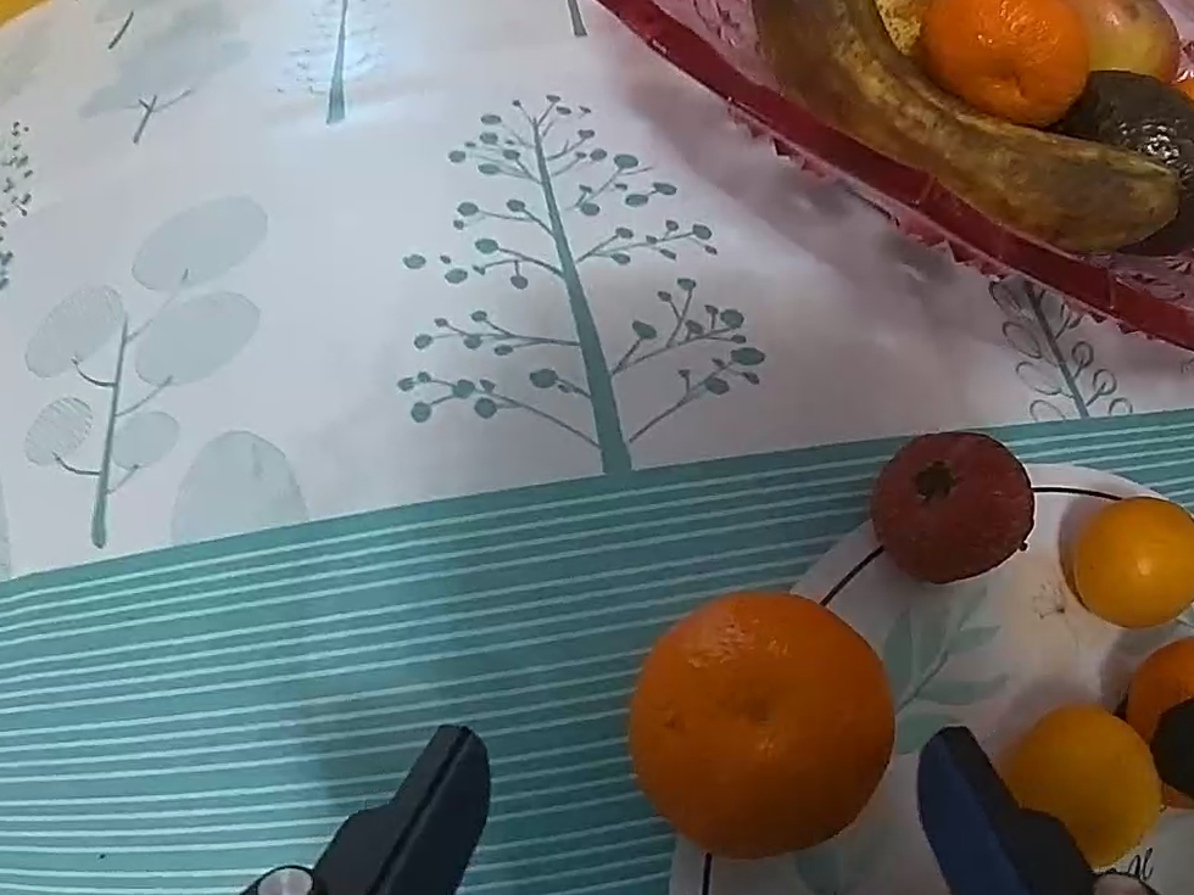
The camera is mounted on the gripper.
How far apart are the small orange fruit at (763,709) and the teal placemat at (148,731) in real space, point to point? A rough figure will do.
13 cm or so.

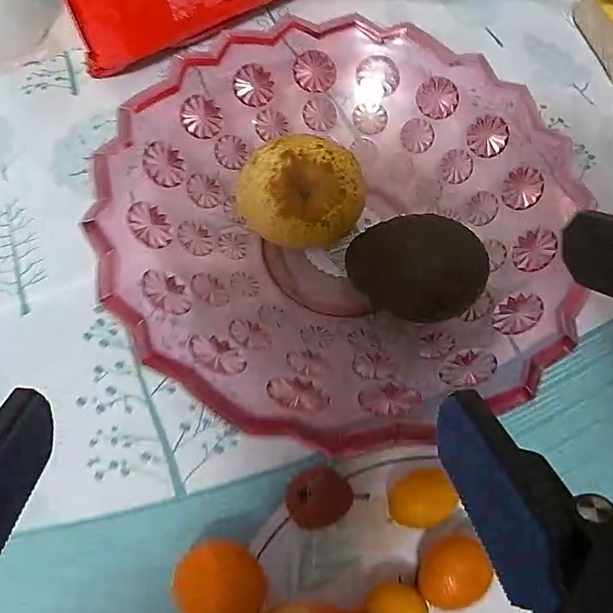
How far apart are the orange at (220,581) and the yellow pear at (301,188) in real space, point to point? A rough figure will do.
20 cm or so.

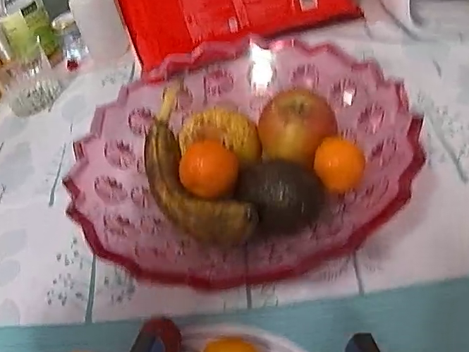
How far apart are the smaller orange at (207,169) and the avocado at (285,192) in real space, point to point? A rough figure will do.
6 cm or so.

